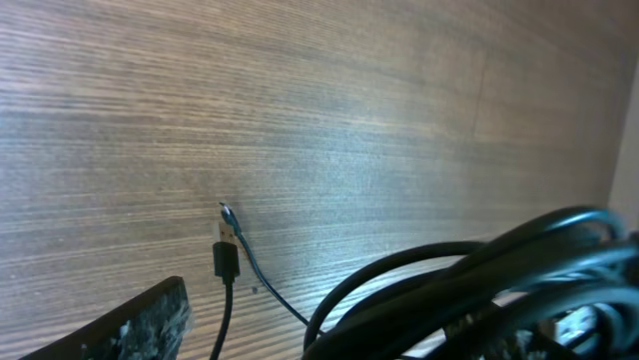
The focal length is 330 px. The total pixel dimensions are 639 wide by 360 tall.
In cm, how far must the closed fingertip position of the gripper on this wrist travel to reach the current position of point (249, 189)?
15.6

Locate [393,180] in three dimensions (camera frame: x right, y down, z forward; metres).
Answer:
(0.072, 0.000, 0.317)

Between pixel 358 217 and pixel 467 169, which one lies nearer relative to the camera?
pixel 358 217

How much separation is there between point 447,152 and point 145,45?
11.67 inches

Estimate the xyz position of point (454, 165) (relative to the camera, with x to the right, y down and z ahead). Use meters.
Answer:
(0.151, -0.017, 0.363)

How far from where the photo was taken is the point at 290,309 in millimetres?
276

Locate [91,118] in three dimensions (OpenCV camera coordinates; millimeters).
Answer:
(-131, -36, 184)

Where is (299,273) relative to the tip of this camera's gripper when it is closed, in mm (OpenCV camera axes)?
(-17, 45, 180)

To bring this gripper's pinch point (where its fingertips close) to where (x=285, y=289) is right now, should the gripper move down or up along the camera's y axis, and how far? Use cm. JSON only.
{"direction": "down", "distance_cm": 5.7}

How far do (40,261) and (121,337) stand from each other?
0.545ft

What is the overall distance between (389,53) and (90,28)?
22.3cm

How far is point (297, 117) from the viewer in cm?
25.2

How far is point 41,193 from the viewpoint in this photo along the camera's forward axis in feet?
0.582

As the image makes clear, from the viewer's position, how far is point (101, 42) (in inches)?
7.12

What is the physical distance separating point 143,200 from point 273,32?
0.145 metres

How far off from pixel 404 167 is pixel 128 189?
23.8cm

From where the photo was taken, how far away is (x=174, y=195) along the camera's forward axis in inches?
8.42

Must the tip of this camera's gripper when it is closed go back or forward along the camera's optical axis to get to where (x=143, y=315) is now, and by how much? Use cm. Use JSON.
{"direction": "back", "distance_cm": 2.2}

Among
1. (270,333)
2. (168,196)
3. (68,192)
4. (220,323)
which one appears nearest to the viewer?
(68,192)

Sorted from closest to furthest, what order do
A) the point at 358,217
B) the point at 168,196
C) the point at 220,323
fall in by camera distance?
the point at 168,196, the point at 220,323, the point at 358,217

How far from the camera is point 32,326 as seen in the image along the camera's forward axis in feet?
0.605

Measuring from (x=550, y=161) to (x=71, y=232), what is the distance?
0.577 m

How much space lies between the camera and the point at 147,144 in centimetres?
20.1

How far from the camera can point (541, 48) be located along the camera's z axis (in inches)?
16.59

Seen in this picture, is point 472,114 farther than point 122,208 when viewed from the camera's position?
Yes

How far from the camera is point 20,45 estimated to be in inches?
6.46

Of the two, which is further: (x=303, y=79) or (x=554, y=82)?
(x=554, y=82)
